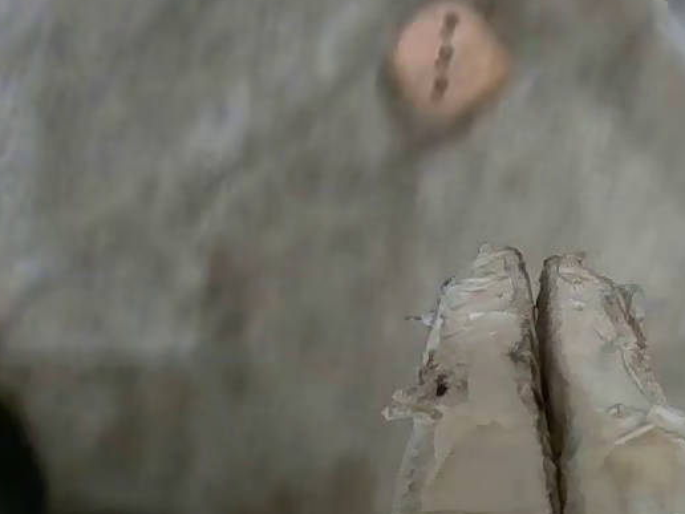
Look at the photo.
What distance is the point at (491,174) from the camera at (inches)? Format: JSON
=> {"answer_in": 18.9}
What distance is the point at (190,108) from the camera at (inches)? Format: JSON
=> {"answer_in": 19.8}
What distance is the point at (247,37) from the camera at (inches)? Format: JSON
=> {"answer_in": 19.3}
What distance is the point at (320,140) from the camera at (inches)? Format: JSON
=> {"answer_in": 19.4}
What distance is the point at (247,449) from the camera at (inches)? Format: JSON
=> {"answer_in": 21.2}
